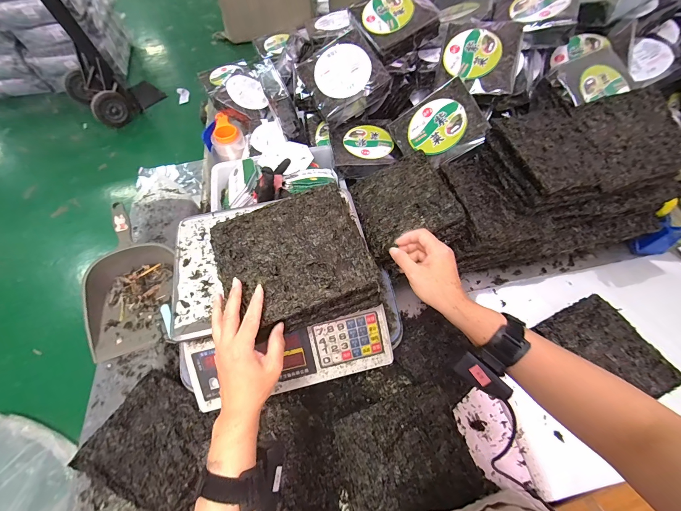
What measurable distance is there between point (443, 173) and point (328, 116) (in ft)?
1.238

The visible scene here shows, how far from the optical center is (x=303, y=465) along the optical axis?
1.838 feet

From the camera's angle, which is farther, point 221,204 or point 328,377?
point 221,204

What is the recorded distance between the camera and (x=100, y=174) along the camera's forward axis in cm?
212.9

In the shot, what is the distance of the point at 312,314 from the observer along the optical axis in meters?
0.403

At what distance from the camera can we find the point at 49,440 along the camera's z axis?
1.172m

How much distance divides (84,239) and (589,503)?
8.774 ft

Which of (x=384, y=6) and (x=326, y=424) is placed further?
(x=384, y=6)

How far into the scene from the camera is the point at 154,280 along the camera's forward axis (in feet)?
2.379

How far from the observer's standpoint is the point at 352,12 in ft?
2.854

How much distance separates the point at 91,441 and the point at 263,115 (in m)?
1.060

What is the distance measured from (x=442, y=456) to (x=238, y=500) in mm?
339

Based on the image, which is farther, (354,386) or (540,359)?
(354,386)

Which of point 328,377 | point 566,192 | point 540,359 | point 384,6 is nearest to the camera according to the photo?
point 540,359

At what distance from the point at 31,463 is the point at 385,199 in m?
1.690

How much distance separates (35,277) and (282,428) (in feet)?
6.552

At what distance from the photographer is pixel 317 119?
943mm

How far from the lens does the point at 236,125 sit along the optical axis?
1.108 m

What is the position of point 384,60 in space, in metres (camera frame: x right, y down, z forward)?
(0.123, -0.543, 0.814)

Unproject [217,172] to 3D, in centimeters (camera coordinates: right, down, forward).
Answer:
(-36.4, -24.7, 86.7)

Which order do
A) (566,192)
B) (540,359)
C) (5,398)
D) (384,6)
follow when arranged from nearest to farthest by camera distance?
1. (540,359)
2. (566,192)
3. (384,6)
4. (5,398)

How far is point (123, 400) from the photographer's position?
1.936 feet

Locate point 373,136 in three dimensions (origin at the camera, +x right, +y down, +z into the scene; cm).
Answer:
(9.3, -34.1, 83.6)
